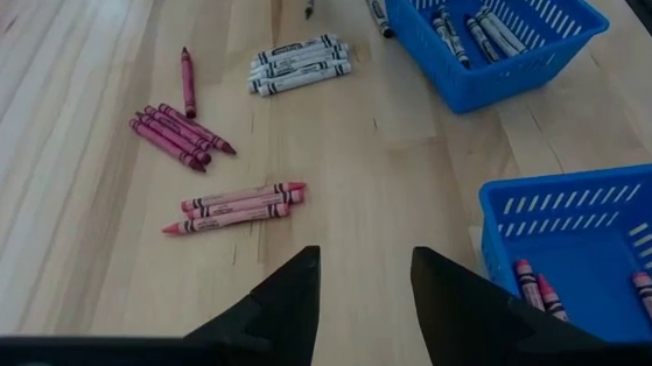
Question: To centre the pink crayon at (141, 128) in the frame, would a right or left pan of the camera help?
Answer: left

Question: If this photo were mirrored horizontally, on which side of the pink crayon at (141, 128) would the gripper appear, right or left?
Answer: left

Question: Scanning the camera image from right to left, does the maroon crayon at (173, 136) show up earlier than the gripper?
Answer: no

